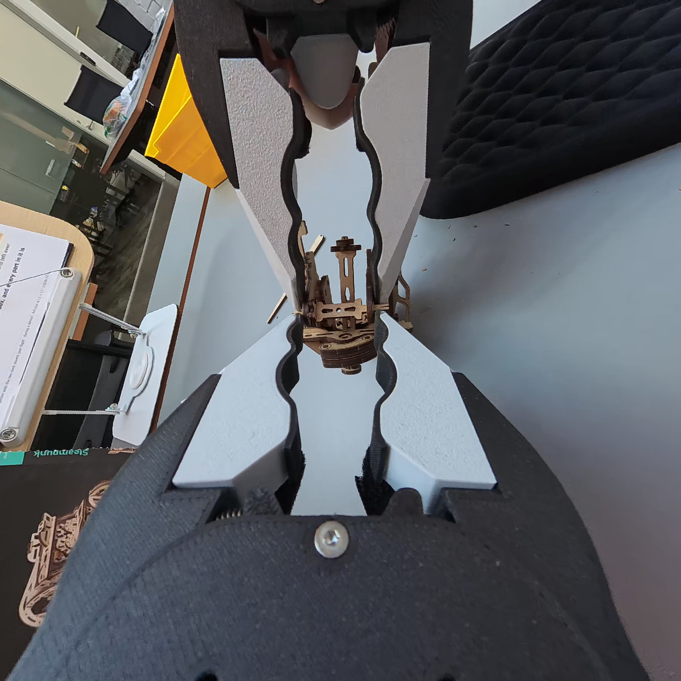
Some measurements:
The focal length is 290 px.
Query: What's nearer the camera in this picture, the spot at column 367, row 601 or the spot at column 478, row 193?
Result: the spot at column 367, row 601
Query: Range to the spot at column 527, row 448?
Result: 7 centimeters
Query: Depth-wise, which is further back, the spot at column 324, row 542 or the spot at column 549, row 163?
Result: the spot at column 549, row 163
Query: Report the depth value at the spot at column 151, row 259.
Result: 353 centimeters
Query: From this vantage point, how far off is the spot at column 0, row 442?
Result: 30 centimeters
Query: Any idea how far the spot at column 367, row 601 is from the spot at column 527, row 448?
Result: 5 centimeters
